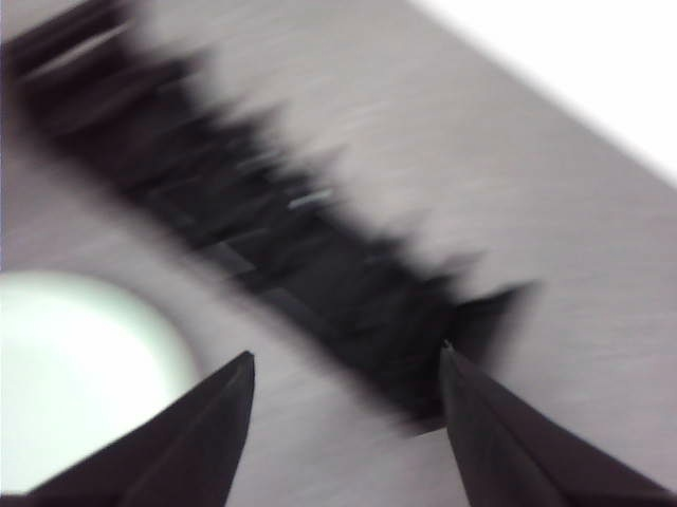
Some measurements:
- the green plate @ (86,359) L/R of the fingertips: Left
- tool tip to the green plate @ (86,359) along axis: 172mm
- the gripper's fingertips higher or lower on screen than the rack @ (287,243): Lower
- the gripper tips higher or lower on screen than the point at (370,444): Higher
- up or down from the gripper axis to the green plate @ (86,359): Down
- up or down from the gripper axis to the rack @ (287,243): Down
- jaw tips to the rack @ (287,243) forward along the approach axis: 258mm
